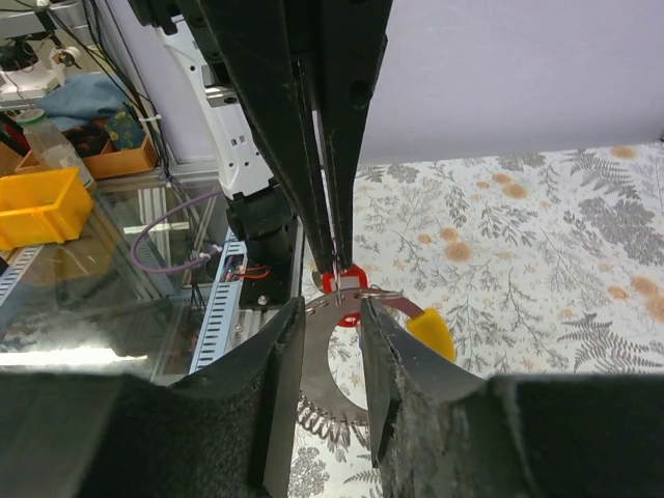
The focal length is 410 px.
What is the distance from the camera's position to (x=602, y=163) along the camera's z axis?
2.354 feet

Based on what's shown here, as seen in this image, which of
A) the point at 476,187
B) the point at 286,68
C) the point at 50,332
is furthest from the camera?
the point at 476,187

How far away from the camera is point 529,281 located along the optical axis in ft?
1.813

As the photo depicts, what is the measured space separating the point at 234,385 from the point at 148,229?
0.718 meters

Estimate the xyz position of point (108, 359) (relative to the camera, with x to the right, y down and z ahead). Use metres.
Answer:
(-0.301, 0.140, 0.533)

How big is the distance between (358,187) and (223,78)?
0.568 m

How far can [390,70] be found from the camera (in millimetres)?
717

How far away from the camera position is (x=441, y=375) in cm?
7.8

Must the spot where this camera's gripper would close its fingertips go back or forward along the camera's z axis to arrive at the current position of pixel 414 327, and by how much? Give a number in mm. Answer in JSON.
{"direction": "forward", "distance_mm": 52}

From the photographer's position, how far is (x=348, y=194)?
0.522ft

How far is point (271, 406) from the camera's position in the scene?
7.1cm

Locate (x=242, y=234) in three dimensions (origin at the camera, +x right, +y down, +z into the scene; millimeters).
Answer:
(-123, -25, 537)

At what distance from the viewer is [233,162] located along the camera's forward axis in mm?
476

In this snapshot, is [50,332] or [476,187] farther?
[476,187]

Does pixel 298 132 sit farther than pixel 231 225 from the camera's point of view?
No

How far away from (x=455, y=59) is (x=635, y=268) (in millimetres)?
439

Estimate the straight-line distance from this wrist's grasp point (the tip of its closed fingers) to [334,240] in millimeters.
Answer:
34

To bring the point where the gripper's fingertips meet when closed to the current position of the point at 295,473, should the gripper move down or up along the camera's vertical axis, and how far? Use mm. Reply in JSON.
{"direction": "down", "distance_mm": 207}

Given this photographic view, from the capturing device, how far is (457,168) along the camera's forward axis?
747 mm

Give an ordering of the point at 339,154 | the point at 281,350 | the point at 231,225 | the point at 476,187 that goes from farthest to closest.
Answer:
the point at 476,187 → the point at 231,225 → the point at 339,154 → the point at 281,350

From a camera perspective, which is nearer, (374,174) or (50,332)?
(50,332)

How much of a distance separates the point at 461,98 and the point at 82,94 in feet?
2.700

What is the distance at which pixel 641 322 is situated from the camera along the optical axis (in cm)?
49.3

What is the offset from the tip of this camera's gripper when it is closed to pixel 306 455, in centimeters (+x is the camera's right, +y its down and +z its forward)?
(-3.0, 19.4, 27.6)

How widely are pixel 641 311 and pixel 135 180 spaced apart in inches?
34.93

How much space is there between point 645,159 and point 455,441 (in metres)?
0.879

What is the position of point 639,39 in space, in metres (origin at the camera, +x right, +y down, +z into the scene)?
(0.514, -0.362, 0.680)
